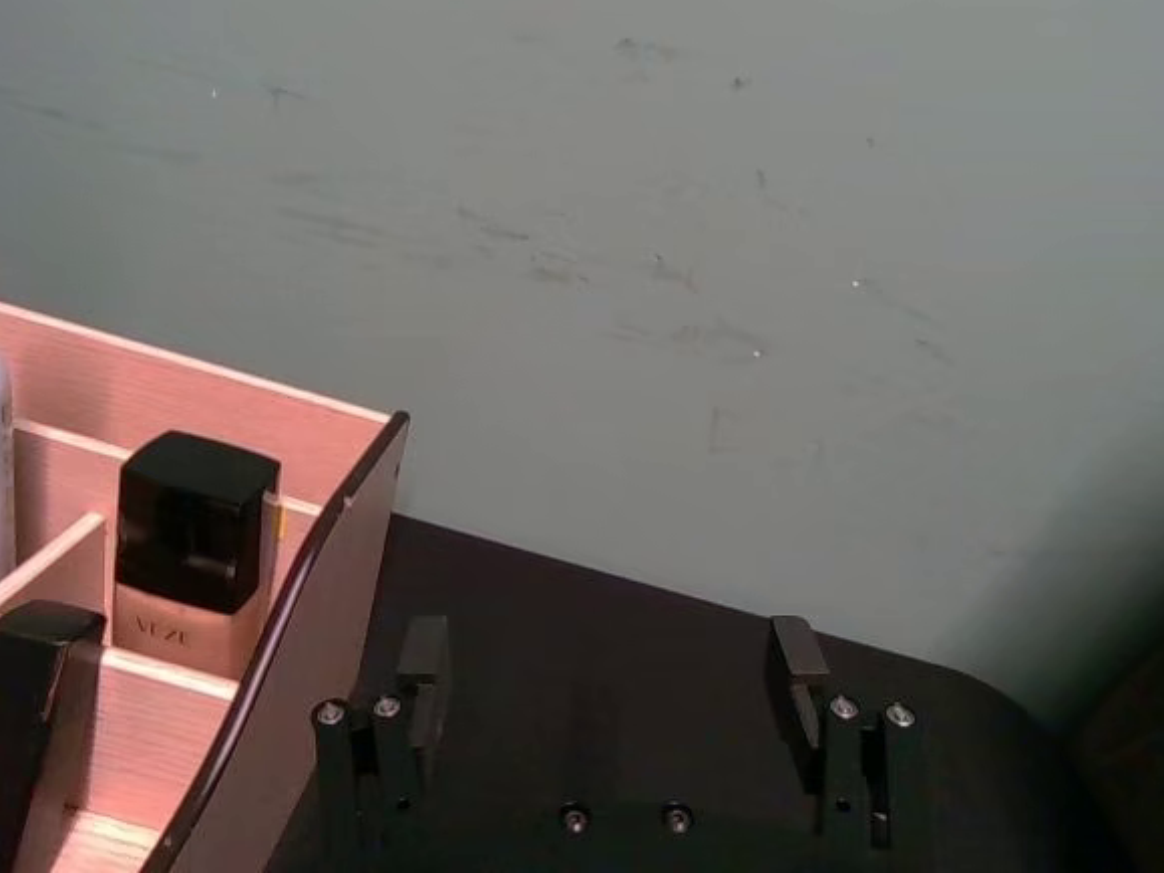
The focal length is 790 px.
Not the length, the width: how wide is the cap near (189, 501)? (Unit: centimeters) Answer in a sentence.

The physical width of the cap near (189, 501) comes out to 3.8 cm.

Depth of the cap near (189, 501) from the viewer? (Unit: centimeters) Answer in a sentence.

As far as I can tell, the cap near (189, 501) is 21.5 cm from the camera.

